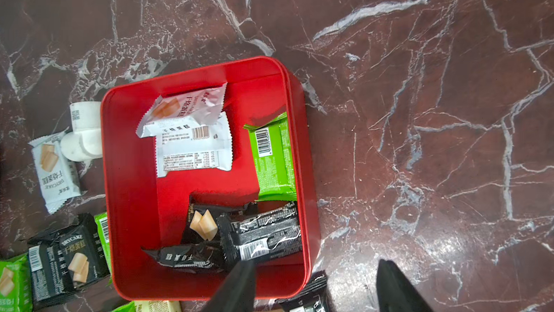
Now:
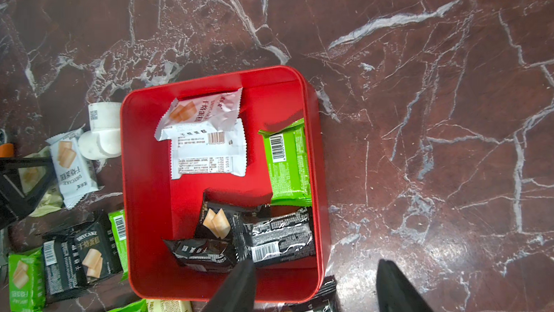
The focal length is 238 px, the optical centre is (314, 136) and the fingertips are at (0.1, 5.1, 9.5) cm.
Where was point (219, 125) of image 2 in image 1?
[202, 120]
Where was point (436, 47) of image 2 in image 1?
[421, 35]
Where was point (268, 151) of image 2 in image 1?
[254, 146]
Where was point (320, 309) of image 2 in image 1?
[310, 305]
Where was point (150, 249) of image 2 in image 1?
[136, 251]
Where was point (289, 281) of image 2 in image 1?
[278, 277]
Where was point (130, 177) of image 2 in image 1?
[113, 177]
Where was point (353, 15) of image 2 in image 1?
[336, 5]
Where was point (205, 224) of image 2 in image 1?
[191, 227]
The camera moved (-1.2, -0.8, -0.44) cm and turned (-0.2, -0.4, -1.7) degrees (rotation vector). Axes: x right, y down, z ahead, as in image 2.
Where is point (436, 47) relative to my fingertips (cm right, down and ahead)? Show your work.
Same point in image 1: (421, 35)
Lens distortion: small
Corrected for the turn = (421, 35) rotated by (0.2, 0.4, 1.7) degrees = (426, 37)
Parallax in x = 426 − 436 = -10 px
Pixels from centre = 426 − 314 = 112 px
Depth = (focal length × move right − pixels from centre × move ahead) / parallax = (238 × (-1.2) − 112 × (-0.44)) / (-10) = (-285.6 − (-49.28)) / (-10) = -236.32 / (-10) = 23.6 cm
Right of the camera ≈ 12.1 cm
Down from the camera ≈ -8.2 cm
From the fingertips = (right, down, depth) − fingertips = (12.1, -8.2, 23.6) − (0.1, 5.1, 9.5) = (12.0, -13.3, 14.1) cm
Between the fingers? no
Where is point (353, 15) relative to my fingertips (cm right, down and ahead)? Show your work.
Same point in image 1: (336, 5)
Lens distortion: small
Corrected for the turn = (336, 5) rotated by (0.2, 0.4, 1.7) degrees = (342, 5)
Parallax in x = 342 − 353 = -11 px
Pixels from centre = 342 − 314 = 28 px
Depth = (focal length × move right − pixels from centre × move ahead) / parallax = (238 × (-1.2) − 28 × (-0.44)) / (-11) = (-285.6 − (-12.32)) / (-11) = -273.28 / (-11) = 24.8 cm
Right of the camera ≈ 4.0 cm
Down from the camera ≈ -11.8 cm
From the fingertips = (right, down, depth) − fingertips = (4.0, -11.8, 24.8) − (0.1, 5.1, 9.5) = (3.9, -16.9, 15.3) cm
Between the fingers? no
